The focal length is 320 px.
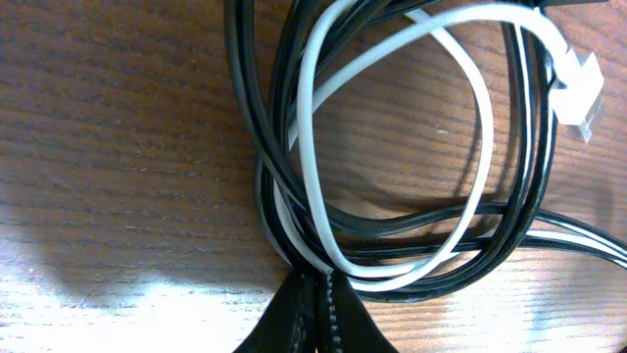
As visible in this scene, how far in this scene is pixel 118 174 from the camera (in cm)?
7.0

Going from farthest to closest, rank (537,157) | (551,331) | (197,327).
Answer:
1. (551,331)
2. (537,157)
3. (197,327)

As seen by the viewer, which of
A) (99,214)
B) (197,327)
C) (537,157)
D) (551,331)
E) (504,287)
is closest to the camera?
(99,214)

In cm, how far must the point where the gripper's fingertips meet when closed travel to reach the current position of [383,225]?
2.9

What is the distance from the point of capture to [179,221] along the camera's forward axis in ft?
0.26

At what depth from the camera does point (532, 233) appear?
0.431ft

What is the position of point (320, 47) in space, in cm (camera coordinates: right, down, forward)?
(0.1, -2.9, 7.1)

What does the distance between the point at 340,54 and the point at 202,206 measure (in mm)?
51

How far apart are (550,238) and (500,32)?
3.70 inches

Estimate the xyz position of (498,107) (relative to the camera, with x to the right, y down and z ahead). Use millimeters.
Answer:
(58, -22, 102)

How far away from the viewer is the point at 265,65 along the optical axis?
0.237 ft

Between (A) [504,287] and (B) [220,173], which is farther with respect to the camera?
(A) [504,287]

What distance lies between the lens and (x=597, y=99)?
0.383 ft

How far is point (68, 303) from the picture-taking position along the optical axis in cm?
7.6

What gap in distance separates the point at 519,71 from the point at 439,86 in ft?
0.10

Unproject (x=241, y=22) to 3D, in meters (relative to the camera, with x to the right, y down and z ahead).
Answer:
(-0.015, -0.031, 0.064)

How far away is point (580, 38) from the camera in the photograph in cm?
10.3

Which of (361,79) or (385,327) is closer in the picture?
(361,79)

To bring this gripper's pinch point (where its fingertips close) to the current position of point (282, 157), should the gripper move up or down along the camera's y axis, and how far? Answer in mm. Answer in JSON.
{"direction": "up", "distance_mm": 38}

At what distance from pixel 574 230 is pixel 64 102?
182mm

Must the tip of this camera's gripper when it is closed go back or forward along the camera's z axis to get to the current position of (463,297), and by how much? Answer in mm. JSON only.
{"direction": "forward", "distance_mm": 38}

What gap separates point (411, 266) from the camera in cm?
10.8

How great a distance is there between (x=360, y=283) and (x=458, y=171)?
0.162 ft

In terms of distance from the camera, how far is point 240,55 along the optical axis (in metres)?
0.07

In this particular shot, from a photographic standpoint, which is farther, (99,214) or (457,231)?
(457,231)

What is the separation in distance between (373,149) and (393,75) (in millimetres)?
20

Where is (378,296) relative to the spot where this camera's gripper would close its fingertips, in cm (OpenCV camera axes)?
(2.2, 0.7, 1.3)
